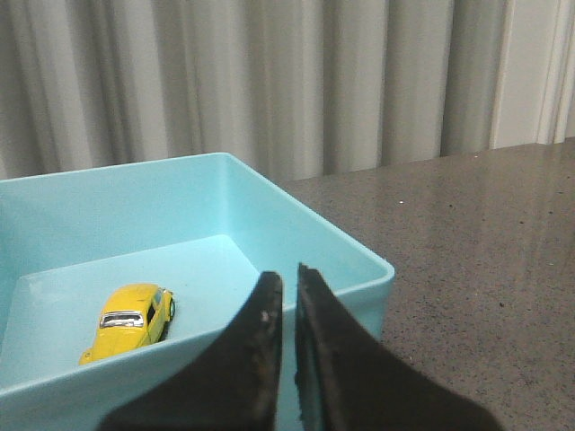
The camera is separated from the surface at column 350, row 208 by 61 cm.
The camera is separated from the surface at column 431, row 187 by 69 cm.
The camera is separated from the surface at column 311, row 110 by 71 cm.
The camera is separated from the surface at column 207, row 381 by 6 cm.
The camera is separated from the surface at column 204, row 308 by 38 cm.
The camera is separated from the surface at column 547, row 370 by 32 cm.
